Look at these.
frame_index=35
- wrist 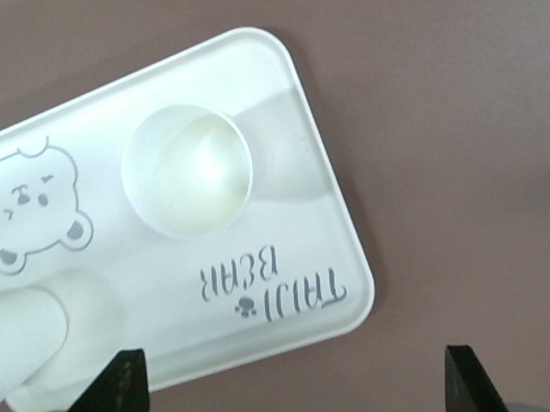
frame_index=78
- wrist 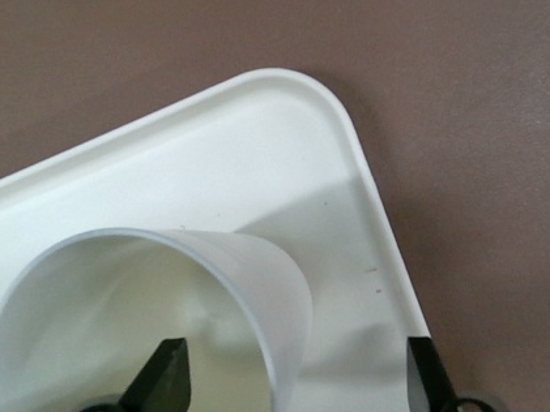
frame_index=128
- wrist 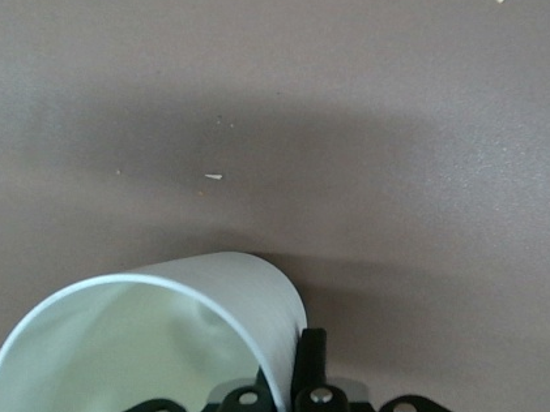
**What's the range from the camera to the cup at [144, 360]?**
0.188 m.

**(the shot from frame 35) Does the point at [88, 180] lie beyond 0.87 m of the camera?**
No.

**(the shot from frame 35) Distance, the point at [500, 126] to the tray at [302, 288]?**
0.177 m.

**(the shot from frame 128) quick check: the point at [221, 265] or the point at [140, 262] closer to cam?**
The point at [221, 265].

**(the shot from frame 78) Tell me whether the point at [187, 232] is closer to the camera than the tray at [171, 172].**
Yes.

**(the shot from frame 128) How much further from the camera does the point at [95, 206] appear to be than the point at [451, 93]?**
0.029 m.

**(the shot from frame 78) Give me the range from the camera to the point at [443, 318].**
0.185 m.

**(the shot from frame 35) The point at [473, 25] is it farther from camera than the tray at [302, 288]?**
No.

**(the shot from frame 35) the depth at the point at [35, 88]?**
0.398 m.

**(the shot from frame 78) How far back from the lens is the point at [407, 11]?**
0.183 m.

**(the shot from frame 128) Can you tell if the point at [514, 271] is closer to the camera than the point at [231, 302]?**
No.

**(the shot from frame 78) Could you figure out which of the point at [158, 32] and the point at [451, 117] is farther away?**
The point at [158, 32].

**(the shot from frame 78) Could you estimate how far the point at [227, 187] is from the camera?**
0.205 m.

